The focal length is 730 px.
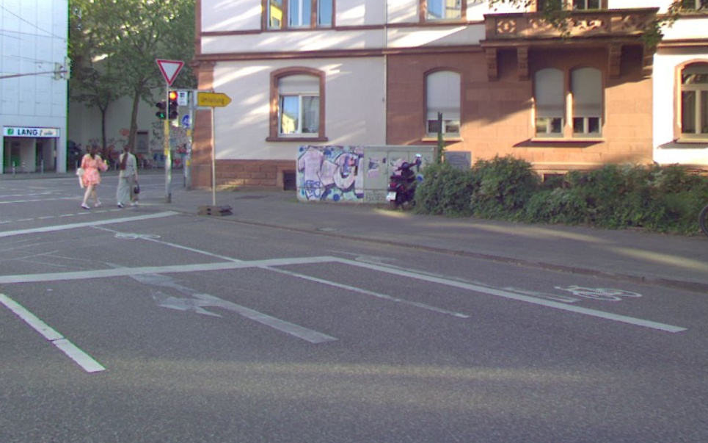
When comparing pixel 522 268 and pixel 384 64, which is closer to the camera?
pixel 522 268

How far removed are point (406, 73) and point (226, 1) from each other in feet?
23.9

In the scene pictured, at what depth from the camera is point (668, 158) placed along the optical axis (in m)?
22.7

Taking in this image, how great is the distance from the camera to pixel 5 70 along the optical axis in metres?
48.3

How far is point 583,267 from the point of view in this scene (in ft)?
33.5

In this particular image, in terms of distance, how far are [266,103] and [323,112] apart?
2.19 metres

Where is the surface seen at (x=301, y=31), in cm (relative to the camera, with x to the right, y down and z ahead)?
(-185, -652, 2532)

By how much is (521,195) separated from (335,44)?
37.2 ft

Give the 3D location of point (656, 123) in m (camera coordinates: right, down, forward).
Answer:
(9.37, -2.96, 22.67)

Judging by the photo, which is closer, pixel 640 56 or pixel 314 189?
pixel 314 189

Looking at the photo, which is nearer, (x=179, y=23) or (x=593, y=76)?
(x=593, y=76)

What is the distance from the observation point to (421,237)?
44.7 feet

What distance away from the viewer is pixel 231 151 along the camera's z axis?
86.5 feet

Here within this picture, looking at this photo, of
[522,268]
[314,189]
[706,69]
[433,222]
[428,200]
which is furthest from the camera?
[706,69]

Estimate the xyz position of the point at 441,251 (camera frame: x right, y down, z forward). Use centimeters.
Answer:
(143, 46, 1208)

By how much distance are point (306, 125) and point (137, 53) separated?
4572cm

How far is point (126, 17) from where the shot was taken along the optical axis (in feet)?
218

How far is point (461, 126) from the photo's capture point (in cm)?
2948

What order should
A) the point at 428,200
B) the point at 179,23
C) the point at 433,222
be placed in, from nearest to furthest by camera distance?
the point at 433,222
the point at 428,200
the point at 179,23

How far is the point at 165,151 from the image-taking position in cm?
6647

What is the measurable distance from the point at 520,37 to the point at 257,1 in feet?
31.2

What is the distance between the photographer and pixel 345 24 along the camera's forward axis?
24.9 metres

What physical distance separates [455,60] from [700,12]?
7537 mm
